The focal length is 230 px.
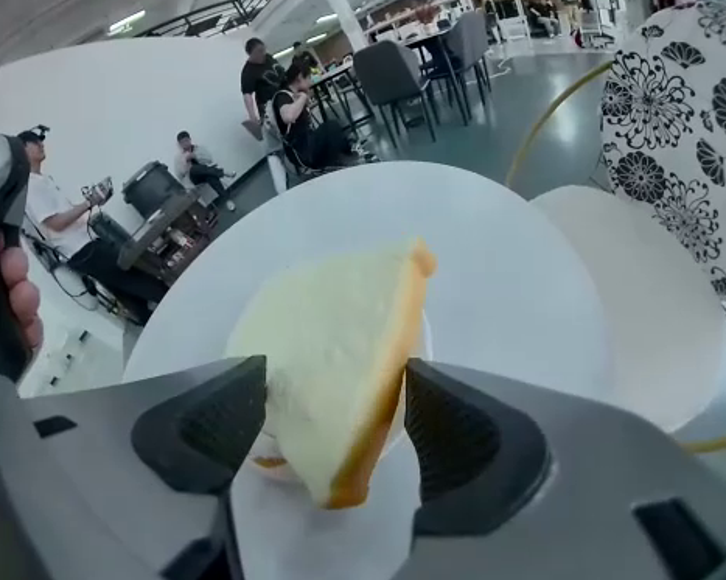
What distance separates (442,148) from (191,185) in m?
2.813

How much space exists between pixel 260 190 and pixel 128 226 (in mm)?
1746

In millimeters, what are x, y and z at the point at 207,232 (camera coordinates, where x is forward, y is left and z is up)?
(1428, 1119, 385)

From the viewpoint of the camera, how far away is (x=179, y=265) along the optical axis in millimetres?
1255

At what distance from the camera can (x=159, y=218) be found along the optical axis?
3.158 feet

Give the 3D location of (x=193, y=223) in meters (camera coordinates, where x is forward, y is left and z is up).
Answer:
(1.366, 1.211, 0.445)

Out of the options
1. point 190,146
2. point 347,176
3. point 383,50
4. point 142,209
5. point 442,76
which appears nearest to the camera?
point 347,176

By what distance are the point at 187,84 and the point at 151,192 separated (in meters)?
1.801

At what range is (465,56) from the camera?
1.104 metres

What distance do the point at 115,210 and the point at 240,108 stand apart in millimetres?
2298

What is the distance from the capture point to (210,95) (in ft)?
6.928

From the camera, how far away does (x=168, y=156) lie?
202.6cm

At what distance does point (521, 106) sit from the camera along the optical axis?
1.402 metres

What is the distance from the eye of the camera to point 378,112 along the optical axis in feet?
8.253

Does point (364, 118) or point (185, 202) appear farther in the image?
point (364, 118)

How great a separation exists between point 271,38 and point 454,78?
558.2 centimetres

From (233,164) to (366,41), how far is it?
11.056 ft

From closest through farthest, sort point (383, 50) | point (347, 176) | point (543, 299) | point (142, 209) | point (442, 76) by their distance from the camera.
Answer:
point (543, 299) < point (347, 176) < point (383, 50) < point (442, 76) < point (142, 209)

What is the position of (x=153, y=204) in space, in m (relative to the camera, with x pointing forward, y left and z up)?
(1.635, 2.036, 0.761)

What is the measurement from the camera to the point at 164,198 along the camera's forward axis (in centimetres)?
167.7

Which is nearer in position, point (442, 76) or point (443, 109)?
point (442, 76)

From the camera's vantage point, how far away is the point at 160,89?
5.200 ft

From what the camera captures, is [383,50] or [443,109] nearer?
[383,50]
